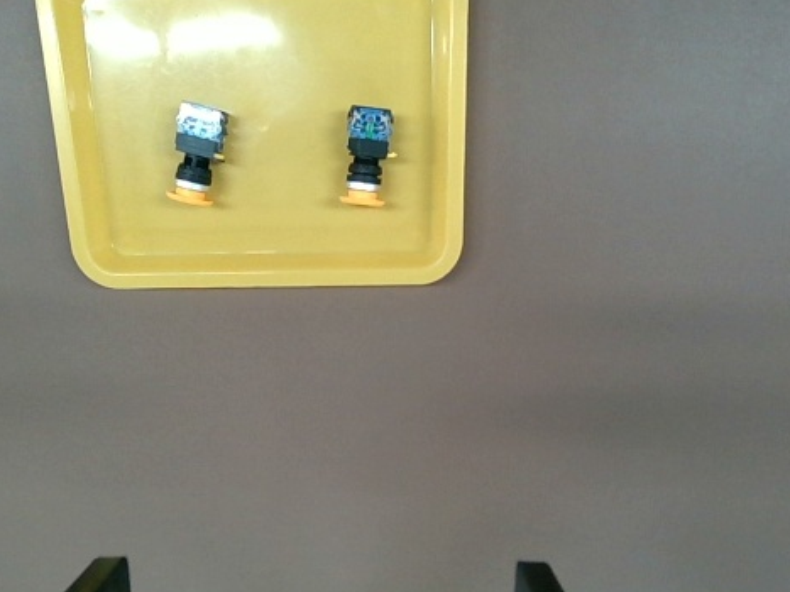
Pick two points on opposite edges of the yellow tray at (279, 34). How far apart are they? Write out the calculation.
Actual size ≈ 33.5 cm
Edges: (53, 118), (464, 110)
Size in the image = √((464 − 53)² + (118 − 110)²) = 411 px
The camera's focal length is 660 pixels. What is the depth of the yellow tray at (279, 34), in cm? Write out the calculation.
Depth = focal length × actual size ÷ size in the image = 660 × 33.5 ÷ 411 = 53.8 cm
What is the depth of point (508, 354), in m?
0.608
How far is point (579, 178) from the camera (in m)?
0.562
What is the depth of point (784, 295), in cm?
58.7
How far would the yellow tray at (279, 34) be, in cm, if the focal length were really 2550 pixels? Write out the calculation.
Depth = focal length × actual size ÷ size in the image = 2550 × 33.5 ÷ 411 = 207.8 cm
